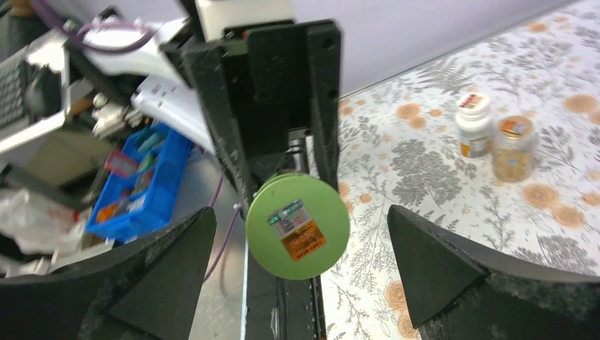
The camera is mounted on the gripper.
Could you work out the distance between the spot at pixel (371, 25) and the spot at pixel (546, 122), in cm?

40.7 centimeters

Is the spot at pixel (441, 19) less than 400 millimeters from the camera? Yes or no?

no

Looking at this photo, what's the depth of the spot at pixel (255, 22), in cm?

19.7 centimeters

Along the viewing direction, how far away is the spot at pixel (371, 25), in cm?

69.7 centimeters

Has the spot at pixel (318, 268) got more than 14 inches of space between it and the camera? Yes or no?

no

